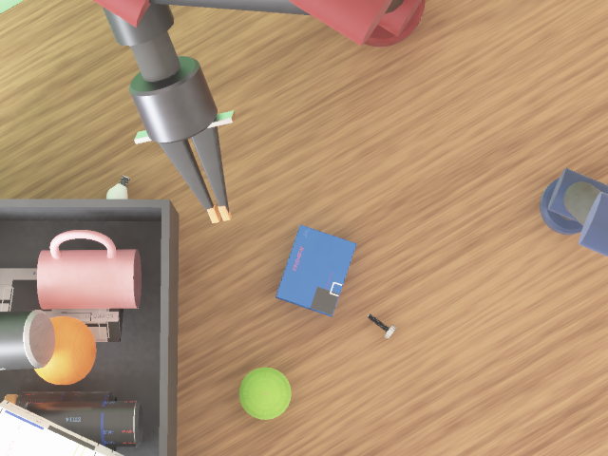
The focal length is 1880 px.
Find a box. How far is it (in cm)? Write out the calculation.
Position in the image: (315, 271)
Endpoints: (303, 307), (328, 233)
Apparent span = √((328 − 303)² + (307 − 233)²) = 78 px
Real span ≈ 9.4 cm
Distance from the camera = focal length × real span / apparent span = 1880 × 9.4 / 78 = 226.6 cm
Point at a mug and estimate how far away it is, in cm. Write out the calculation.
Position in the image: (88, 275)
Endpoints: (37, 269), (141, 269)
Apparent span = 141 − 37 = 104 px
Real span ≈ 12.0 cm
Distance from the camera = focal length × real span / apparent span = 1880 × 12.0 / 104 = 216.9 cm
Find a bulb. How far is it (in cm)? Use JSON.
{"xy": [119, 190], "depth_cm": 228.2}
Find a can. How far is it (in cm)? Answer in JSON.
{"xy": [96, 420], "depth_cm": 214.4}
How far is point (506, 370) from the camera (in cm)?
228.8
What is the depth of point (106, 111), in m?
2.315
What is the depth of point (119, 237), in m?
2.298
